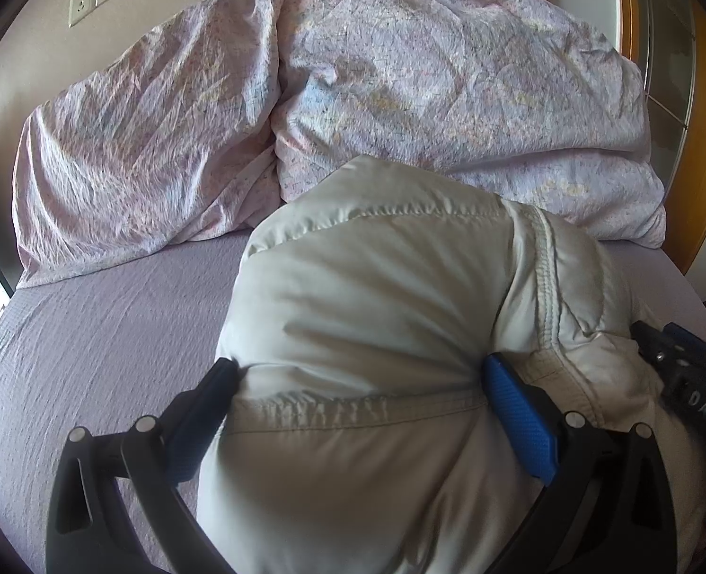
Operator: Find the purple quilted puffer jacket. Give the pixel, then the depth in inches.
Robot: I can't see the purple quilted puffer jacket here.
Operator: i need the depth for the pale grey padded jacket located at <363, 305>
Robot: From where the picture was taken, the pale grey padded jacket located at <363, 305> is about 3.7 inches away.
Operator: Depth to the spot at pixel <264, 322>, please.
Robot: The estimated depth of the spot at pixel <264, 322> from the camera is 3.9 inches.
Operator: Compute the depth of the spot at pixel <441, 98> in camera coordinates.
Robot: In camera coordinates, the spot at pixel <441, 98> has a depth of 8.9 inches.
